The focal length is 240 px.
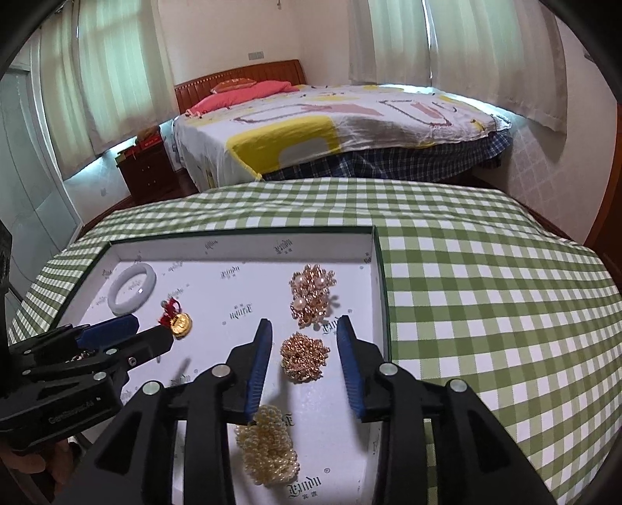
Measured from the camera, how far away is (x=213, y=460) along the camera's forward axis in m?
0.04

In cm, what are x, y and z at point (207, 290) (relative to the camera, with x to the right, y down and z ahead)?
(-8.5, 2.1, 20.0)

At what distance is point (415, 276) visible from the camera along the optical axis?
181mm

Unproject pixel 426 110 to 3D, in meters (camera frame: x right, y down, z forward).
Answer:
(0.454, -0.575, 0.644)

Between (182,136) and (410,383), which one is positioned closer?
(410,383)

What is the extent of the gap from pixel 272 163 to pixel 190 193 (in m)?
1.58

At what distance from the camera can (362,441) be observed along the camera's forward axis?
0.334ft

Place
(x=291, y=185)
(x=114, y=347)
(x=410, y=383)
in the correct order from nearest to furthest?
(x=410, y=383) < (x=114, y=347) < (x=291, y=185)

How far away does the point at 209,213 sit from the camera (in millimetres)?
312

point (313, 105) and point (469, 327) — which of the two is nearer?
point (469, 327)

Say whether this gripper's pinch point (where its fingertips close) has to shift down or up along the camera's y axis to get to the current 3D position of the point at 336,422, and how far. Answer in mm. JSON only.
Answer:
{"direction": "down", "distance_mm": 51}

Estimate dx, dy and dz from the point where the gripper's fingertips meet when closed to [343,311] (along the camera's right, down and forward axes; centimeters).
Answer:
(2.8, -0.5, 3.7)

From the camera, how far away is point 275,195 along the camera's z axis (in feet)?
1.14

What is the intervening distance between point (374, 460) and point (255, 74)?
2758 millimetres

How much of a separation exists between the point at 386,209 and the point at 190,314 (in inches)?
10.00

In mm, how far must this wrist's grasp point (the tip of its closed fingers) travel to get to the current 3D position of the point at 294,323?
37

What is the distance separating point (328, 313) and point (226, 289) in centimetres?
9.1

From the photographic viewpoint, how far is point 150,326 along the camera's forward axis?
0.18 metres

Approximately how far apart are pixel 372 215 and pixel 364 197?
3.65 inches

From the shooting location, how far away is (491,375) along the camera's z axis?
109mm

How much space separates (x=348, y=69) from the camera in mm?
1462

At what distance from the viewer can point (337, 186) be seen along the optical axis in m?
0.35

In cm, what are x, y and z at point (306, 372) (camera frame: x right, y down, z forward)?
(0.3, 6.3, 13.4)

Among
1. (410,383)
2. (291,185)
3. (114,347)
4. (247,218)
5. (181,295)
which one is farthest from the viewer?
(291,185)

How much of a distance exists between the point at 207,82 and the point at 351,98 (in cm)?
185.1

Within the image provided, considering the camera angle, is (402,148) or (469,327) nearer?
(469,327)

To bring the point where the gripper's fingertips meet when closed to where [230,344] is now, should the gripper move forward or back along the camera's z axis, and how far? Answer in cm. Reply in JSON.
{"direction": "forward", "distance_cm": 3.0}
